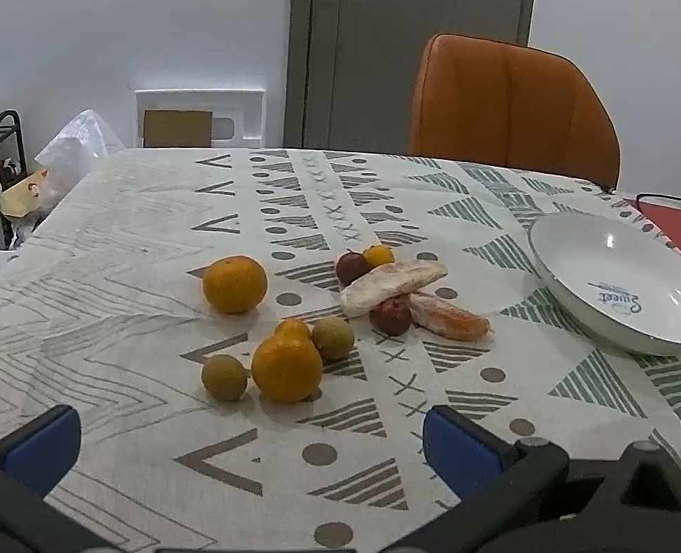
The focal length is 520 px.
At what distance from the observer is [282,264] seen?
16.11 inches

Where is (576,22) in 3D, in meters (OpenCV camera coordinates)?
(0.823, -0.835, 1.466)

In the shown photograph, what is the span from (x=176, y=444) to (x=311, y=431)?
74mm

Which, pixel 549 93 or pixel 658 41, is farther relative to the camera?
pixel 658 41

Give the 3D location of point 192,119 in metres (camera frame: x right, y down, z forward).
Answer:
(-0.513, -0.565, 1.737)

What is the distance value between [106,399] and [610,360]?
0.36 m

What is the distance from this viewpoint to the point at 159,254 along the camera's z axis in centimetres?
40.6

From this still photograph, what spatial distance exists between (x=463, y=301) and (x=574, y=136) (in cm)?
74.4

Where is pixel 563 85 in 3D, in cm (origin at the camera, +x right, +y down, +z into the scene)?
(47.0, -38.6, 95.0)

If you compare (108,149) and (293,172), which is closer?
(293,172)

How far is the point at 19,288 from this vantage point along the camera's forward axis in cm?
34.5

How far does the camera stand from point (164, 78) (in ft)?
5.55

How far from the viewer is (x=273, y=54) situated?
5.614 ft

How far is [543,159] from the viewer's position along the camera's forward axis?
990 millimetres

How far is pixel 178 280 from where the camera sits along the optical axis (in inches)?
14.85

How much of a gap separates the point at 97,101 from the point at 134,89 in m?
0.15

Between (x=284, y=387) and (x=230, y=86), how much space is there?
1676 millimetres

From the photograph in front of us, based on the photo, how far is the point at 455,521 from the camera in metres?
0.07

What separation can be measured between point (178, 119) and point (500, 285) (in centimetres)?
157.5

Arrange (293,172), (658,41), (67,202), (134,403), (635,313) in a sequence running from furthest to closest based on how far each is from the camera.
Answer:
(658,41), (293,172), (67,202), (635,313), (134,403)

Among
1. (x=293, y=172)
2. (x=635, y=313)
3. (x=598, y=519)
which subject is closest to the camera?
(x=598, y=519)

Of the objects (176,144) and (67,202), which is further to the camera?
(176,144)

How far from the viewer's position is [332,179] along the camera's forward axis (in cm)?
58.5
